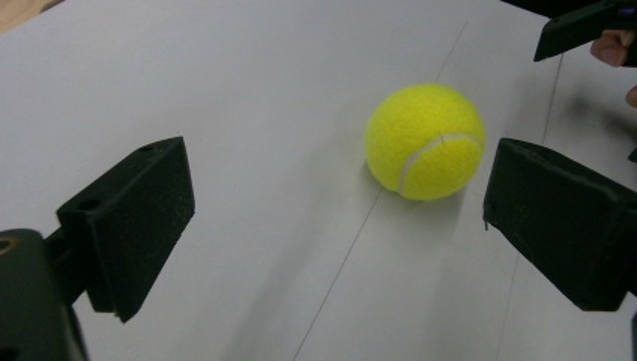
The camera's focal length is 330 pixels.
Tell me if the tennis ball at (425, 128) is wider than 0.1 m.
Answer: no
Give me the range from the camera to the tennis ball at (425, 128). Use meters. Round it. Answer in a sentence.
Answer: That's 0.16 m.
